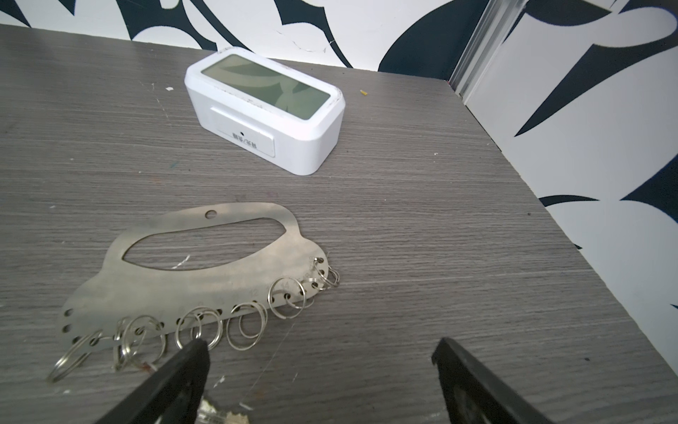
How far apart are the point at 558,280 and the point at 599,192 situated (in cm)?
14.1

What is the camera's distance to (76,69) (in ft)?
0.873

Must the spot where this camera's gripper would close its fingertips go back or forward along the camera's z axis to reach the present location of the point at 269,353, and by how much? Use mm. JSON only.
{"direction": "forward", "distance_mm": 40}

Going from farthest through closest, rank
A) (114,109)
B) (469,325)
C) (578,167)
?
(578,167) > (114,109) > (469,325)

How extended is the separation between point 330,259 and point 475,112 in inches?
16.37

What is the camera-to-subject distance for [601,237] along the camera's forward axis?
25.4cm

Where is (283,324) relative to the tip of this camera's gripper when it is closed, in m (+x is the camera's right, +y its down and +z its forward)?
(-0.023, 0.012, 0.049)

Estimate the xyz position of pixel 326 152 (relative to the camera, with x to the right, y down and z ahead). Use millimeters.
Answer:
(2, -55, 223)

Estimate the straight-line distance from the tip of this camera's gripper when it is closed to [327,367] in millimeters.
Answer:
50

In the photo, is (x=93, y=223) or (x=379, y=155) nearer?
(x=93, y=223)

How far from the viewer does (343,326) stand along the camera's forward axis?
148 mm

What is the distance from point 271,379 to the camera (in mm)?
127

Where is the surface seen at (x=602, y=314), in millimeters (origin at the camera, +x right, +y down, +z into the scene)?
(212, 71, 181)

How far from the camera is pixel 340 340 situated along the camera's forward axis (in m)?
0.143

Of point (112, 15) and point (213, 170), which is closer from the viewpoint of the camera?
point (213, 170)

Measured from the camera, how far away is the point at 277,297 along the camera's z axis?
150mm

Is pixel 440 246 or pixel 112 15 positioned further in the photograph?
pixel 112 15

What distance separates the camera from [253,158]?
8.77 inches

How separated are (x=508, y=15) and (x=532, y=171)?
0.221m

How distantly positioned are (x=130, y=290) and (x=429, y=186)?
25.1 cm

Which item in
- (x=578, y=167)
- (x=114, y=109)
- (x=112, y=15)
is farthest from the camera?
(x=112, y=15)

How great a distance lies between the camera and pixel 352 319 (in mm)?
151

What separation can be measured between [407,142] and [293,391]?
25.2cm

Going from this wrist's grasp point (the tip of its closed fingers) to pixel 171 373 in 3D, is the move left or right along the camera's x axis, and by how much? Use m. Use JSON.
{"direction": "left", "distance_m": 0.041}

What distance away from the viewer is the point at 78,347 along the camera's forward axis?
0.123 metres

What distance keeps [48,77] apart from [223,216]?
263mm

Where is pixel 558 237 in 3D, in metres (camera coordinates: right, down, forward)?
(0.220, 0.020, 0.222)
